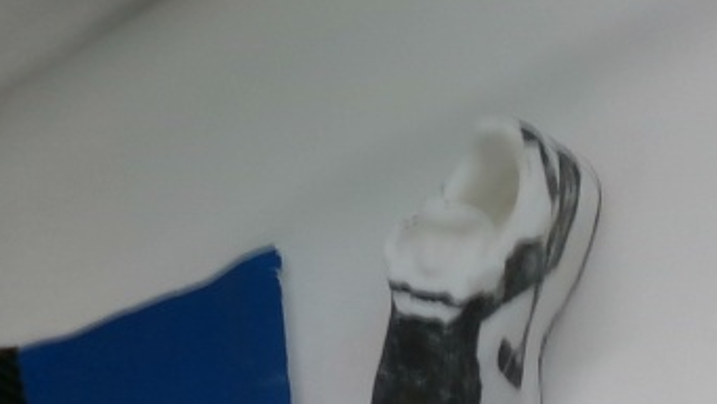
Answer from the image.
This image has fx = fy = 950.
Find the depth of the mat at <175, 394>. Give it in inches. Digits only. 16.8
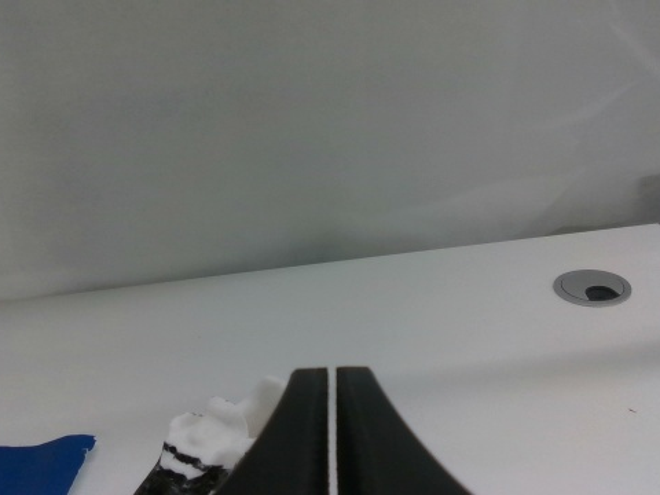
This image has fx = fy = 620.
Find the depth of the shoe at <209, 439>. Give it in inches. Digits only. 11.2
